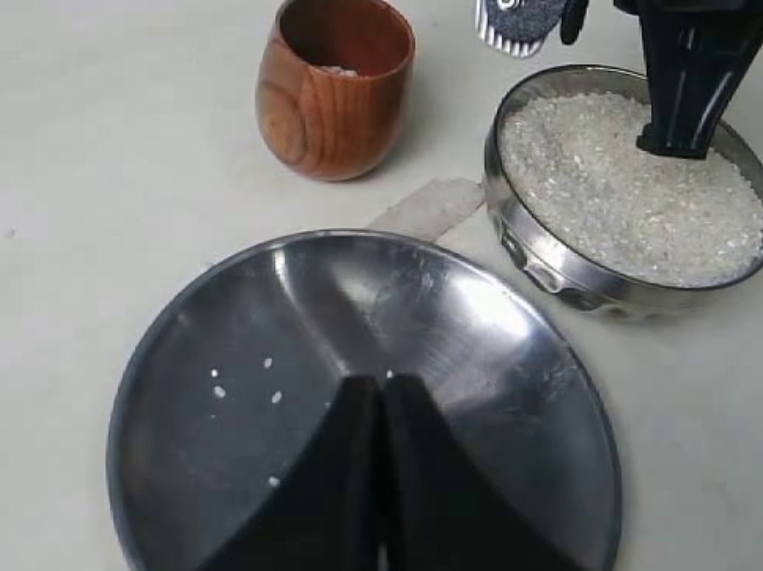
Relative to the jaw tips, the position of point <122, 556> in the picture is lower.
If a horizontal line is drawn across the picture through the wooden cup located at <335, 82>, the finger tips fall below it.
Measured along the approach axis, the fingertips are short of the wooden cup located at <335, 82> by 24 cm.
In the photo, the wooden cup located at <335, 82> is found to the left of the gripper.
